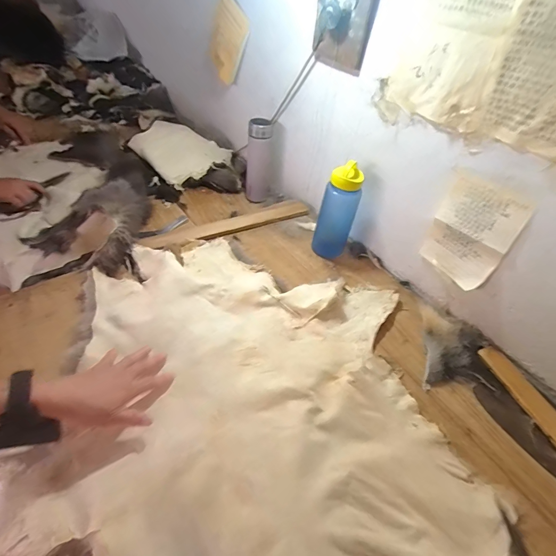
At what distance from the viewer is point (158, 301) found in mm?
650

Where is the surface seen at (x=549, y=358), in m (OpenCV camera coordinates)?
(0.480, 0.143, 0.615)

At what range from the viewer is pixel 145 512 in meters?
0.432

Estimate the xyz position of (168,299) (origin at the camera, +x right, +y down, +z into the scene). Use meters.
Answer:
(-0.206, 0.040, 0.653)

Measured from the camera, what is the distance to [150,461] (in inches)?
18.93

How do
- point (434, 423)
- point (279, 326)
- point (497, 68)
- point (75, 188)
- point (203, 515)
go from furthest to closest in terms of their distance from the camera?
point (75, 188), point (279, 326), point (434, 423), point (497, 68), point (203, 515)

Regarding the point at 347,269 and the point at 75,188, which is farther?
the point at 75,188

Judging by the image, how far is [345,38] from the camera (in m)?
0.667

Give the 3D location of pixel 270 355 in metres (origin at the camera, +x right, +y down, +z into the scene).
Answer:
(-0.014, 0.139, 0.623)

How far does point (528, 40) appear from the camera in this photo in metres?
0.457

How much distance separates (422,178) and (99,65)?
150.2 centimetres

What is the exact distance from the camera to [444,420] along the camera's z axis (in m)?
0.585

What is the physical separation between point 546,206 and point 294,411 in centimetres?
49.5

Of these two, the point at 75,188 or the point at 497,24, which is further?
the point at 75,188

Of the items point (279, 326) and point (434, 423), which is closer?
point (434, 423)

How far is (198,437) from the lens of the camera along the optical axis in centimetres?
51.3

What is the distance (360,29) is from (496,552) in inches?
32.97

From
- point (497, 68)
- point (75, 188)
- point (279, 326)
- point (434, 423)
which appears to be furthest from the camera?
point (75, 188)

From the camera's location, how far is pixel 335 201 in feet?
2.493

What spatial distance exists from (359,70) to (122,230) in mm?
569

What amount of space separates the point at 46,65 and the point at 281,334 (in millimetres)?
1459

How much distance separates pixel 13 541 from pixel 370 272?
2.438 ft

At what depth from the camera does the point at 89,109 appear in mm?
1320
